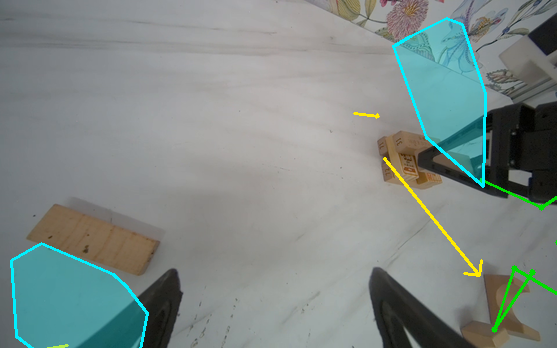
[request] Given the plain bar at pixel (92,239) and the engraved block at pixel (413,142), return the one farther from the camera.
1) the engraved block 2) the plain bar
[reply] 1
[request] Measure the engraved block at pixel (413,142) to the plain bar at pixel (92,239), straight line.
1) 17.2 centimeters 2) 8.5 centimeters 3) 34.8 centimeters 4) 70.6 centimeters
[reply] 3
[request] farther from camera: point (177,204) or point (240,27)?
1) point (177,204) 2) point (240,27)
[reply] 2
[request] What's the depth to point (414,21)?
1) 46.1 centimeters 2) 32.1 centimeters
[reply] 1
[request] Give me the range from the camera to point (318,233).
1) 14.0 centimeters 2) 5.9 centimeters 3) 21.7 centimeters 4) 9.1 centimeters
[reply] 3
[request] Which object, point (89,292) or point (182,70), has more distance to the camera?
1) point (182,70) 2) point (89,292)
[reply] 1
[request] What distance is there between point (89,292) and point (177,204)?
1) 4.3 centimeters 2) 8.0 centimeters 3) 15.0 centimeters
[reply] 2
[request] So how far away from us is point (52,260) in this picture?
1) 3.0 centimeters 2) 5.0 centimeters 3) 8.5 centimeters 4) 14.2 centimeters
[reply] 4
